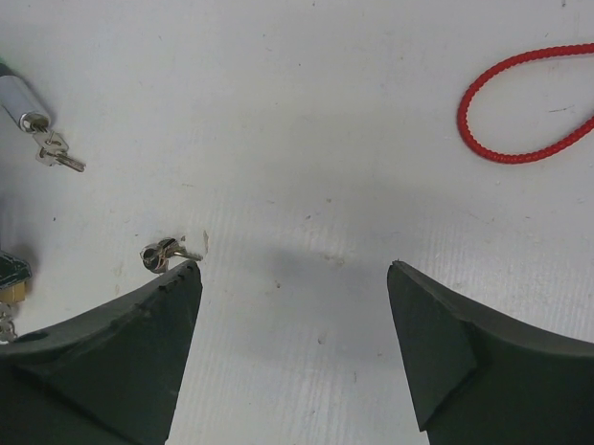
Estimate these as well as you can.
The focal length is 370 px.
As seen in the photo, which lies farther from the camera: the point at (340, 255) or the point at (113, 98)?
The point at (113, 98) is deeper.
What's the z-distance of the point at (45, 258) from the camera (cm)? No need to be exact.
Roughly 27 cm.
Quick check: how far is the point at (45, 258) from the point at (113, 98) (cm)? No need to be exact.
About 13 cm, straight-line.
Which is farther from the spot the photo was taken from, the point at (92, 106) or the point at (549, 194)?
It's the point at (92, 106).
